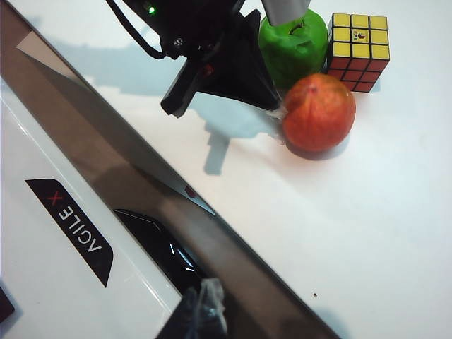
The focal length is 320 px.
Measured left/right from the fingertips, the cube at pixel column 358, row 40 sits 13 cm to the right.
